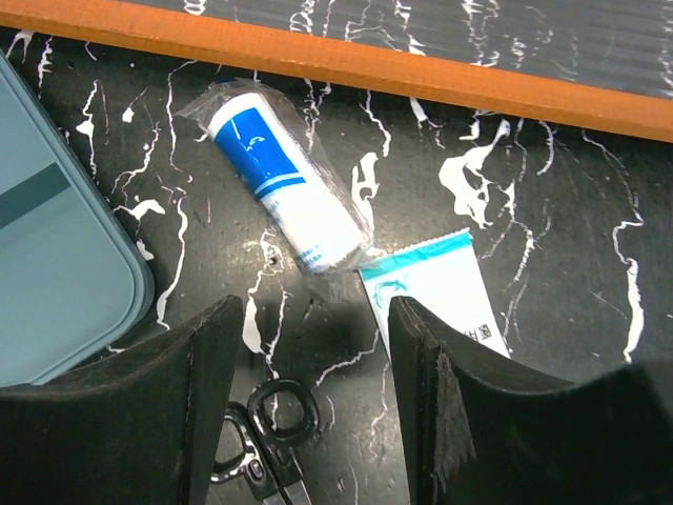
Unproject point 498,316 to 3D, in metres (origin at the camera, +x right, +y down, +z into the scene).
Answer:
(0.082, 0.030, 0.209)

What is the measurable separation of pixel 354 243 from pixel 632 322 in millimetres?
156

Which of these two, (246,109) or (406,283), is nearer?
(246,109)

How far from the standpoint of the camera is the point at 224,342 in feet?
0.41

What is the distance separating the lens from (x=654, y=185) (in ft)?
0.72

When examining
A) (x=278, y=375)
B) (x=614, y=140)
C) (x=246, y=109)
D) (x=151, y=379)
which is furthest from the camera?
(x=614, y=140)

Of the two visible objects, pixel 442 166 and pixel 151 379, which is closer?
pixel 151 379

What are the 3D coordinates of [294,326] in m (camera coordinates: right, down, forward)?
(-0.021, 0.034, 0.202)

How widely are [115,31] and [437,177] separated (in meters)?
0.16

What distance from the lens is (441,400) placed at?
8.0 cm

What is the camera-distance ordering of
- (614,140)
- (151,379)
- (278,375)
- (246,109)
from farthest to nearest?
(614,140) → (278,375) → (246,109) → (151,379)

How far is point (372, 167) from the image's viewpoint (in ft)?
0.69

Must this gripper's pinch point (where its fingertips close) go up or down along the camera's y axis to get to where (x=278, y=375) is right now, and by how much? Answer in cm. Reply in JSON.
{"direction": "down", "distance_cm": 4.0}

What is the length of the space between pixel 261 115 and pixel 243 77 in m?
0.04

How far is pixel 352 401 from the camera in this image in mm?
201

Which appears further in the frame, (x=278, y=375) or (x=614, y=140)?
(x=614, y=140)

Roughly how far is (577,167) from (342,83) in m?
0.13

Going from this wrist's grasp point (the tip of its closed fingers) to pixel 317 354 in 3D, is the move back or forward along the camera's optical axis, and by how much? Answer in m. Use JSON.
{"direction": "forward", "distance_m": 0.052}

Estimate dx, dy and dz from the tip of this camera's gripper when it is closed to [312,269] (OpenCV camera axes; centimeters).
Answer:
(-0.3, -1.1, 3.5)

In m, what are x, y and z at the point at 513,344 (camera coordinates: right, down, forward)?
(0.089, 0.045, 0.209)

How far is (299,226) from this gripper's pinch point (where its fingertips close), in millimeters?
42

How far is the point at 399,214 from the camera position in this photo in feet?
0.69

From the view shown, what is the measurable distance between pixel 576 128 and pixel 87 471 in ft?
0.82

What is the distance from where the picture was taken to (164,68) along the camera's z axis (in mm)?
205

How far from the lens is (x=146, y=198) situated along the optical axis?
20.1cm

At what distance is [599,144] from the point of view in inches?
8.67

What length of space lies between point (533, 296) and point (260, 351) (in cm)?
14.1
